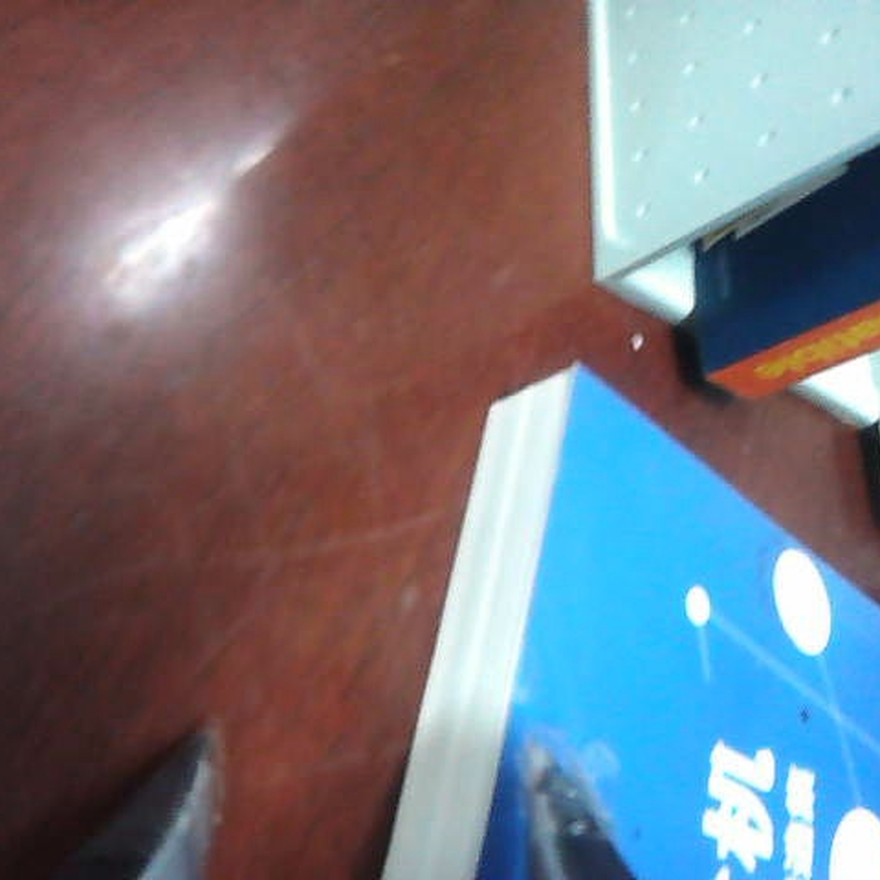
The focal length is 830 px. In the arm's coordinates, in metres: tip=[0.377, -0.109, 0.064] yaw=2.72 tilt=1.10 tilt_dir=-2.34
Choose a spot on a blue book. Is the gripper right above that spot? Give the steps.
Blue book: at (664, 697)
Where the gripper would land: (306, 785)
Error right in the image ≈ 0.049 m
Error up in the image ≈ 0.014 m
Image right, in the arm's axes = (cos(yaw), sin(yaw)) = (cos(2.72), sin(2.72)) = (-0.912, 0.409)
Image up, in the arm's axes = (-sin(yaw), cos(yaw)) = (-0.409, -0.912)
Move = error right · image right + error up · image up = 0.049 · (-0.912, 0.409) + 0.014 · (-0.409, -0.912) = (-0.050, 0.007) m
Target = tip + move = (0.377, -0.109) + (-0.050, 0.007) = (0.327, -0.102) m
Length of the move = √((-0.050)² + 0.007²) = 0.050 m
Lined up (within 0.02 m)? 0.050 ≥ 0.02, so no
